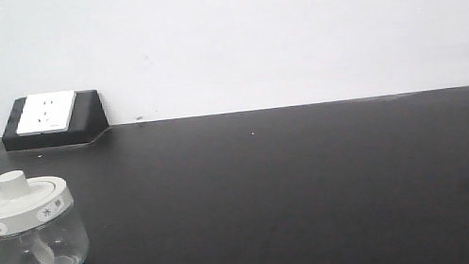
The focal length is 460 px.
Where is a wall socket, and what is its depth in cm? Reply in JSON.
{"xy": [47, 111], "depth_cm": 80.0}
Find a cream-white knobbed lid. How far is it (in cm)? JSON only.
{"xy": [32, 202], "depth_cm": 39.7}
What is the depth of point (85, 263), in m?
0.45
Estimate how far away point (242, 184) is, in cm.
57.5
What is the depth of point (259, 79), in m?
0.83
